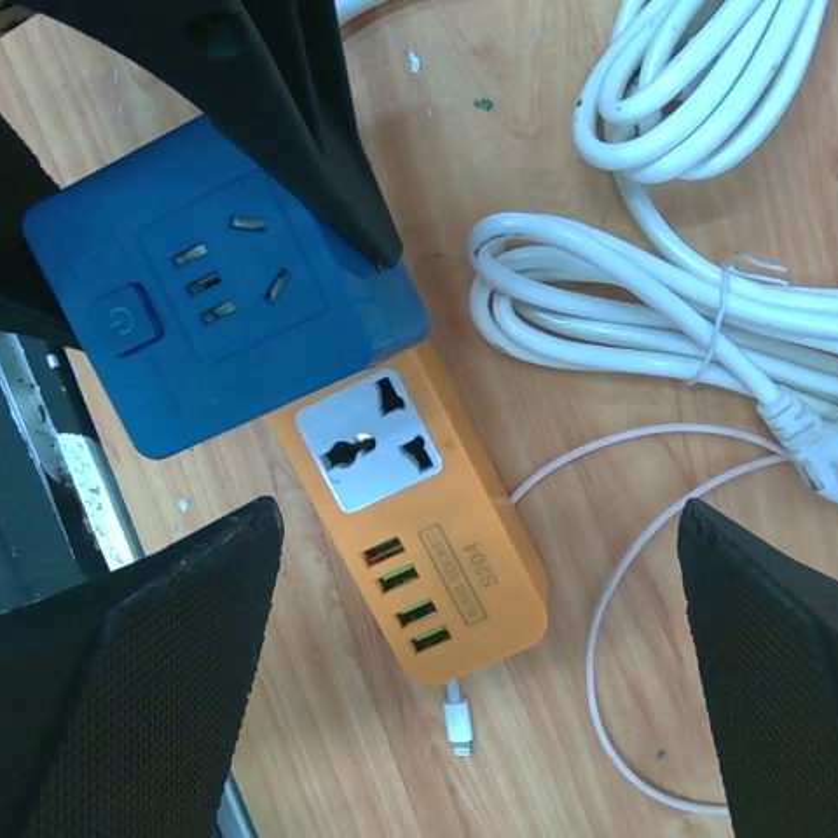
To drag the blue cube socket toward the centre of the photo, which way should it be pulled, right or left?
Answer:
right
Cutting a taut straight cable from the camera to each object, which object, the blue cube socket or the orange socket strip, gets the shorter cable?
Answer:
the blue cube socket
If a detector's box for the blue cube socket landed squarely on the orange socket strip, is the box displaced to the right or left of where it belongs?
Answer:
right
